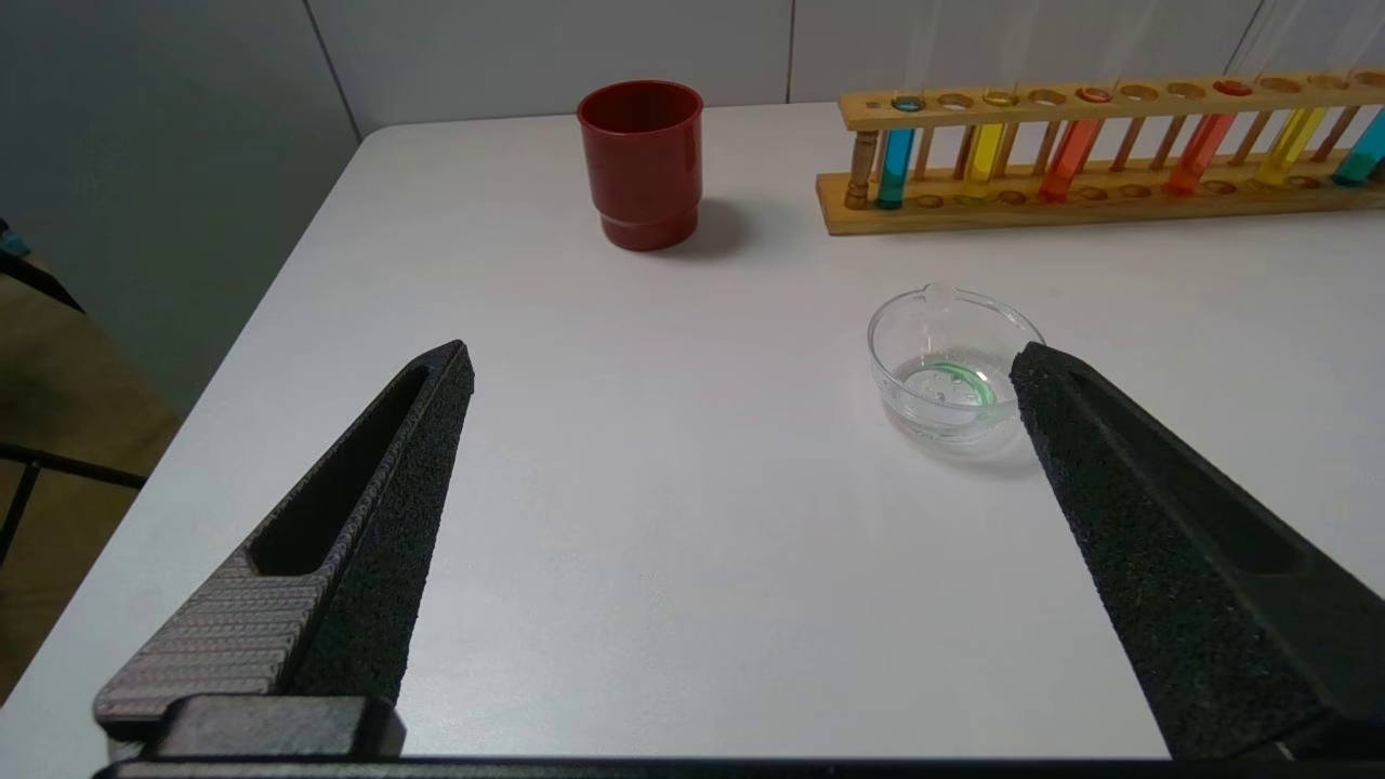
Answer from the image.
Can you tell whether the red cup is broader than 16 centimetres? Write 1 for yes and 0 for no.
0
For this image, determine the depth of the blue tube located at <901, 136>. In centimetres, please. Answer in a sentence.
The blue tube located at <901, 136> sits 45.0 centimetres from the camera.
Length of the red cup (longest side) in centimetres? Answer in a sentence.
The estimate for the length of the red cup is 11.5 centimetres.
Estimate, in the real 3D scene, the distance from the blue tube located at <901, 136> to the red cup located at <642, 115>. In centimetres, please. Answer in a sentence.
The estimated distance from the red cup located at <642, 115> to the blue tube located at <901, 136> is 17.7 centimetres.
